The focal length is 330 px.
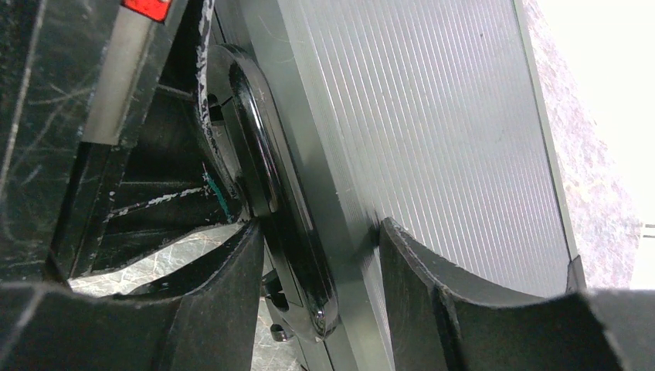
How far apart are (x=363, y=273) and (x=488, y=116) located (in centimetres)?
13.3

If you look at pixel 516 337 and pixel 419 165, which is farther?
pixel 419 165

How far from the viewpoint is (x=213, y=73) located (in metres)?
0.139

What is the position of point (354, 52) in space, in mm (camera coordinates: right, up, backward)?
(13, 60, -149)

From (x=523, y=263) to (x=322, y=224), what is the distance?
0.158 meters

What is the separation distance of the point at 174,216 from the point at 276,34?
0.082m

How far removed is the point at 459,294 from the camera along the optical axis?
6.6cm

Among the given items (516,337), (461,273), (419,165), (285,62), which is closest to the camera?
(516,337)

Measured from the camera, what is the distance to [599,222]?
0.502m

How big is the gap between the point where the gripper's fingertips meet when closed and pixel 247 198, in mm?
36

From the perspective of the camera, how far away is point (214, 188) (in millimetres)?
140

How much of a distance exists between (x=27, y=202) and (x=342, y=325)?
0.126 metres

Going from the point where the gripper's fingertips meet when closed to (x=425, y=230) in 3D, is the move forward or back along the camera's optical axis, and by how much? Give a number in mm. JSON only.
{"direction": "forward", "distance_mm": 27}

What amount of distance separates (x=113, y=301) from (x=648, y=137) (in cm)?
70.1

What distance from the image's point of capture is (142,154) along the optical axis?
0.106 meters

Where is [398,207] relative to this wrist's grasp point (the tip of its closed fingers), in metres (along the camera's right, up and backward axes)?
(0.038, 0.006, -0.015)

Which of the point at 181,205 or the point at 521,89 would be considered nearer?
the point at 181,205

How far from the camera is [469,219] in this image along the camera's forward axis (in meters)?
0.194

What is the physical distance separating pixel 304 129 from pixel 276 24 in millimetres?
42

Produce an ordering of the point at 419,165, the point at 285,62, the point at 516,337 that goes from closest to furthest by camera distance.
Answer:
the point at 516,337 → the point at 285,62 → the point at 419,165

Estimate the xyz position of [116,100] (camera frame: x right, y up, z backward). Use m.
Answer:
(-0.043, 0.018, -0.068)

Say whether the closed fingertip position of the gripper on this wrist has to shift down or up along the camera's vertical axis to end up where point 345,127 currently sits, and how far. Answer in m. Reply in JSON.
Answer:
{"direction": "up", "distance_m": 0.042}

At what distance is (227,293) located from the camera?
0.088m

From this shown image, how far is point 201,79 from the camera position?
0.096 meters

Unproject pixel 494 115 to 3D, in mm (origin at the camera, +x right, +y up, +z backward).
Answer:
(107, 45, -210)

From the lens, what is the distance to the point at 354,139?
0.485 feet

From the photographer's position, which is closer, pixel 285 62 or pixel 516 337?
pixel 516 337
